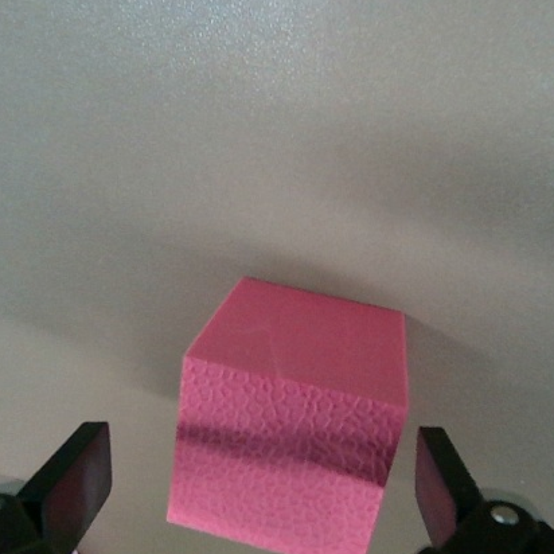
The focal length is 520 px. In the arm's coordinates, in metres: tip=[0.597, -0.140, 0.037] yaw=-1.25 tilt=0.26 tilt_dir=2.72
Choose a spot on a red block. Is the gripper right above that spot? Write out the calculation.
Red block: at (293, 447)
Going straight down, the gripper lands at: (264, 452)
Offset right in the image ≈ 0.013 m
Offset up in the image ≈ 0.017 m
Image right, in the arm's axes = (cos(yaw), sin(yaw)) = (cos(-1.25), sin(-1.25)) = (0.315, -0.949)
Image up, in the arm's axes = (-sin(yaw), cos(yaw)) = (0.949, 0.315)
Move = offset right · image right + offset up · image up = 0.013 · (0.315, -0.949) + 0.017 · (0.949, 0.315) = (0.020, -0.007) m
Target = tip + move = (0.597, -0.140) + (0.020, -0.007) = (0.617, -0.147) m
Length of the move = √(0.020² + (-0.007)²) = 0.021 m
Lined up (within 0.02 m)? 0.021 ≥ 0.02, so no
